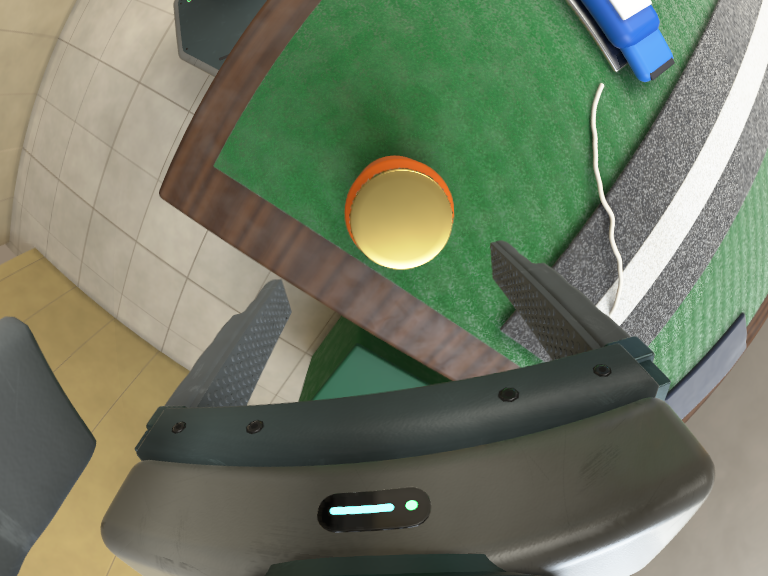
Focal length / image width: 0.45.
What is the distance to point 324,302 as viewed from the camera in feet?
1.785

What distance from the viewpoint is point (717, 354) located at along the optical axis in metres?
0.589

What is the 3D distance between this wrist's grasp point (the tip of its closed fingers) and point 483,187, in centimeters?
32.4

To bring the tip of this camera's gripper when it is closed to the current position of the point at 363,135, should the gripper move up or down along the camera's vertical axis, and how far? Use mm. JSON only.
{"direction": "up", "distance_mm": 202}

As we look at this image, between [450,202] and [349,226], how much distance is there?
0.336 ft

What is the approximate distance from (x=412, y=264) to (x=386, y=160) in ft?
0.339

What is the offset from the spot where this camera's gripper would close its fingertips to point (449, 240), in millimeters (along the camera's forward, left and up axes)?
(289, -94, 64)

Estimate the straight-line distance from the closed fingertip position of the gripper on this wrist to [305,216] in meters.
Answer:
0.312

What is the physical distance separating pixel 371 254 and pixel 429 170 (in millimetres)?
99

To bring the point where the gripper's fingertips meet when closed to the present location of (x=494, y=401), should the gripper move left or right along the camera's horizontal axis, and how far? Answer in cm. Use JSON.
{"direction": "right", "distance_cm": 2.1}

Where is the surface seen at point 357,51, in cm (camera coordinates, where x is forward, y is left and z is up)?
(38.9, 3.6, 32.0)

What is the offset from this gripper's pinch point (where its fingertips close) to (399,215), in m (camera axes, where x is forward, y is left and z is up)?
(0.094, -0.012, 0.059)

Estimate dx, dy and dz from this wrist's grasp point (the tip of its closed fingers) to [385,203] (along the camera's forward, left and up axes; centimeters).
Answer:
(9.0, 0.1, 6.9)

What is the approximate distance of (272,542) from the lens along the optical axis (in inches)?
1.73

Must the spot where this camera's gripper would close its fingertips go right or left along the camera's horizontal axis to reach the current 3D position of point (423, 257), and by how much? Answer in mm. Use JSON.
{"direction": "right", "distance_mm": 35}

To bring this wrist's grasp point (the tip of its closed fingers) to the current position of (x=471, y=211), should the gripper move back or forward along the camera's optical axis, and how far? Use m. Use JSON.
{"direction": "forward", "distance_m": 0.271}

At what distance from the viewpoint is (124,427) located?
106.8 centimetres

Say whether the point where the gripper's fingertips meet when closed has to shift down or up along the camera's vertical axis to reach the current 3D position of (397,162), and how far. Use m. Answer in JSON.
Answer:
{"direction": "up", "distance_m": 0.113}

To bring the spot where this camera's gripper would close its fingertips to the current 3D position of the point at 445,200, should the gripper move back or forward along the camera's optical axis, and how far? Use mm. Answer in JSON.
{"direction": "forward", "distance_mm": 89}

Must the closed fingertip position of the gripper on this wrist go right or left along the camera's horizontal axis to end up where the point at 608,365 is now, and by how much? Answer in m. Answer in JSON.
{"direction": "right", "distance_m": 0.051}
